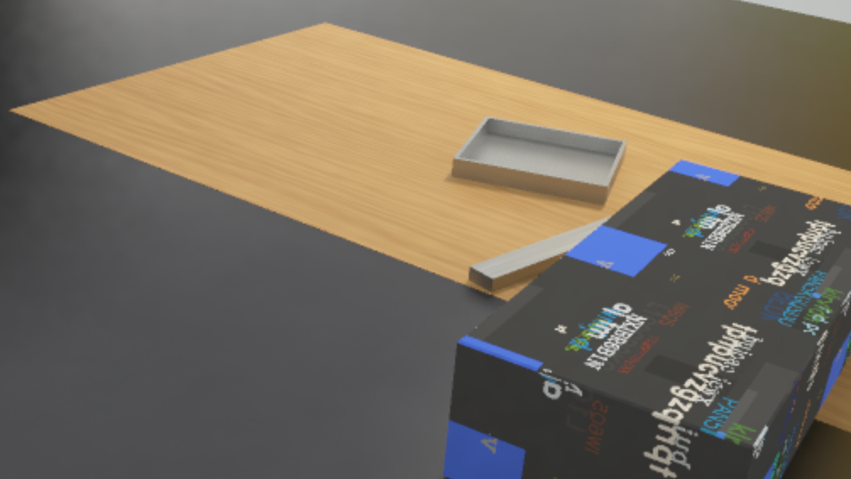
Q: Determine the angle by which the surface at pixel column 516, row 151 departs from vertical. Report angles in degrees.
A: 90
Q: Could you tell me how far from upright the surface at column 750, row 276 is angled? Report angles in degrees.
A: 90
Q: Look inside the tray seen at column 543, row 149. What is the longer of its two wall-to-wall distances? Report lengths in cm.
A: 8.2
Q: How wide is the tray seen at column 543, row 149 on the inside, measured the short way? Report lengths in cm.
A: 7.2
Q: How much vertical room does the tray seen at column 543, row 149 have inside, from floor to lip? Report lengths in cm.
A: 0.9
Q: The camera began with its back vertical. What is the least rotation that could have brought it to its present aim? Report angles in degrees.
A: 25
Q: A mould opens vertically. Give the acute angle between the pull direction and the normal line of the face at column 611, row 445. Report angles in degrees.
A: 90
